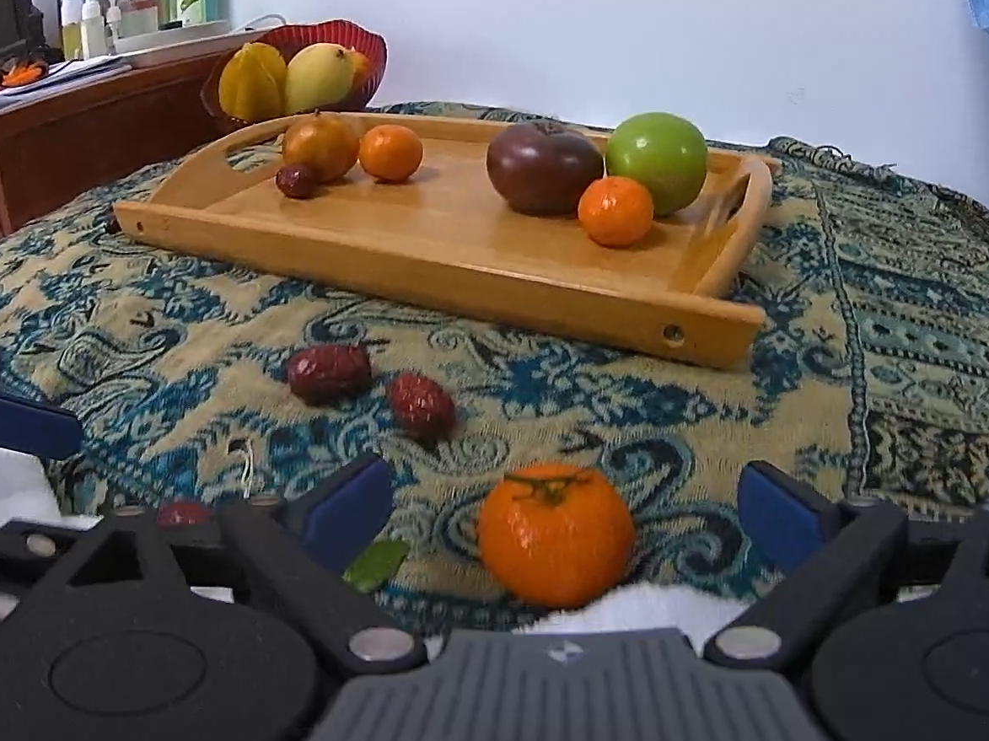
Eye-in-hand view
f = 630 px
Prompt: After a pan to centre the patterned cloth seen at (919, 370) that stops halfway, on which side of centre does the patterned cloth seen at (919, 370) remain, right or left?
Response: right

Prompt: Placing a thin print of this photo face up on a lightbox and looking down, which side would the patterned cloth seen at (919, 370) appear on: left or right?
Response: right

